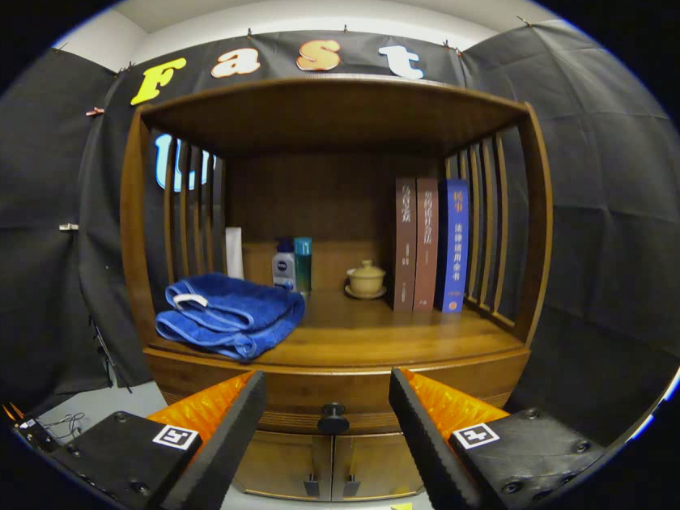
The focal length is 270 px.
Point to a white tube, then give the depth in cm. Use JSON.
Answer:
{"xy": [234, 252], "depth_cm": 53.8}

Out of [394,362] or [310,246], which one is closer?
[394,362]

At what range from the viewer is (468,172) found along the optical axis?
1.517 feet

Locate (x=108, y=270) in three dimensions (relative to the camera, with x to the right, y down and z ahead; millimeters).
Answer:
(-1058, 68, 869)

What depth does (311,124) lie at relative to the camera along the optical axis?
381 millimetres

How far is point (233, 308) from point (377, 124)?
0.39 metres

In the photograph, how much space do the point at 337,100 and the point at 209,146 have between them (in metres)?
0.30

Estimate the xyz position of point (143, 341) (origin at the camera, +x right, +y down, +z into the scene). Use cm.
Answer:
(-27.2, 13.4, 27.4)

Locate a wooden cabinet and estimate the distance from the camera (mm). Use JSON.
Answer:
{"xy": [535, 287], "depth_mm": 274}

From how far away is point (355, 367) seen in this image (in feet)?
0.91

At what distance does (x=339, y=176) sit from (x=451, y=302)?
15.70 inches

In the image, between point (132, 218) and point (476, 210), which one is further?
point (476, 210)

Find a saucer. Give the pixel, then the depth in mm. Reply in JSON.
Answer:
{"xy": [371, 296], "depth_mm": 528}

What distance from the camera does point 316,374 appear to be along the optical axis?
0.870ft

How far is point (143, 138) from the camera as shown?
0.848 ft

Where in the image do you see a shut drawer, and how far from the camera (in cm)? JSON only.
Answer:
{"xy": [308, 388], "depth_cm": 26.8}

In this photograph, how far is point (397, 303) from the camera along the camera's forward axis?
0.46 metres

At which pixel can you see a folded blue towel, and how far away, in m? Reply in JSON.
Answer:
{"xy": [231, 313], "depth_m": 0.320}

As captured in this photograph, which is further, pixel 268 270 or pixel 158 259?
pixel 158 259

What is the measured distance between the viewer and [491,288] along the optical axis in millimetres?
431

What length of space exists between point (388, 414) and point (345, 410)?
56 millimetres

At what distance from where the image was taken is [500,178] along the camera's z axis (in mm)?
354
